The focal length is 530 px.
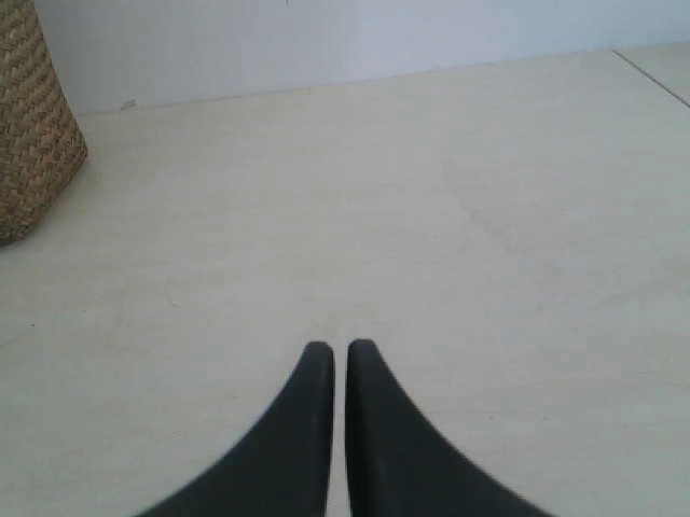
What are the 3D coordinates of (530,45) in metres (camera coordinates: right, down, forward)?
(0.237, -0.240, 0.676)

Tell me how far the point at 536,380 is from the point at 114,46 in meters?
0.57

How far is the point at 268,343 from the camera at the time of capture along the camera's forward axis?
341 millimetres

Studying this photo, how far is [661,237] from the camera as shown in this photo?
0.39 meters

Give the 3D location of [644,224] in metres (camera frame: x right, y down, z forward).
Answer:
(0.225, -0.008, 0.402)

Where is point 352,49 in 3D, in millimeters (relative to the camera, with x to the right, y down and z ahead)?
(11, -228, 652)

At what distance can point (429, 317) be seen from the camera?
34.7 centimetres

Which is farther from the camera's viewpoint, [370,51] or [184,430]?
[370,51]

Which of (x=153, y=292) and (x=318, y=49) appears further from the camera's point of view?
(x=318, y=49)

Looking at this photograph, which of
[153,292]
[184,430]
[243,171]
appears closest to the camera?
[184,430]

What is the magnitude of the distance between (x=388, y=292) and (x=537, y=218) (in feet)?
0.47

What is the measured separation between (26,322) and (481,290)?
0.32 m

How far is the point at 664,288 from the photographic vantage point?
13.74 inches

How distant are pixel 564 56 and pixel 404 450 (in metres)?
0.71

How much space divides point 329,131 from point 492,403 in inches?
14.20

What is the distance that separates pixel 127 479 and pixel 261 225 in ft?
0.72

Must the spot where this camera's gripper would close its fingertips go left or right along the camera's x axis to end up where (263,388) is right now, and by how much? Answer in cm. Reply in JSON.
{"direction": "left", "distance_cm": 4.6}

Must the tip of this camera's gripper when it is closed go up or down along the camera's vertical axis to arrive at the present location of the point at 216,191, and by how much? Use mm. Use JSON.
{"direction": "up", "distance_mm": 73}

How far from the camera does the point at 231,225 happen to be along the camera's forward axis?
451mm

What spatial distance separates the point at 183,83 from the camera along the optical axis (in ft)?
2.15

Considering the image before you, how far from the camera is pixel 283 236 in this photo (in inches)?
17.00

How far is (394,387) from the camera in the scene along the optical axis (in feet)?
0.31

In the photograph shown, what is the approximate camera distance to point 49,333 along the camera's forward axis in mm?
368

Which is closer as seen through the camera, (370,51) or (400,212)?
(400,212)

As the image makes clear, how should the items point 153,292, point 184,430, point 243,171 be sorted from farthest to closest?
point 243,171, point 153,292, point 184,430

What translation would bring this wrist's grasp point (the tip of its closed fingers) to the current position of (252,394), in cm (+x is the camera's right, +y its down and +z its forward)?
(-5.2, 6.1, 19.1)

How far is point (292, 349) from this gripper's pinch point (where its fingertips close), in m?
0.22
